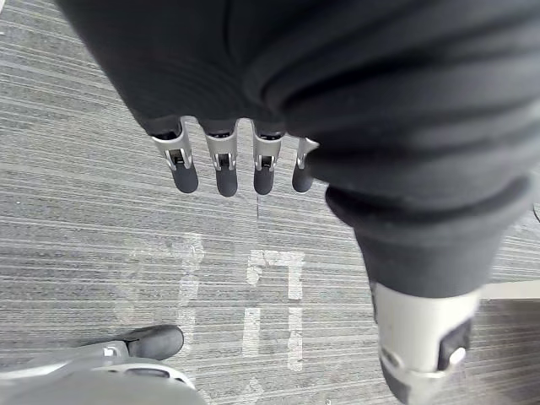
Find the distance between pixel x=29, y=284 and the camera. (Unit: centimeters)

47.1 cm

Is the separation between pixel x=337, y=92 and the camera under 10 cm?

yes

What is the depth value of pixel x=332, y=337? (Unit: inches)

27.1 in

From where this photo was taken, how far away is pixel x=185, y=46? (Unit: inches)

2.4 in

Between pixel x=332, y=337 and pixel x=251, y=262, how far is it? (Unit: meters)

0.305 m

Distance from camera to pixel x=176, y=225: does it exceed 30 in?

no

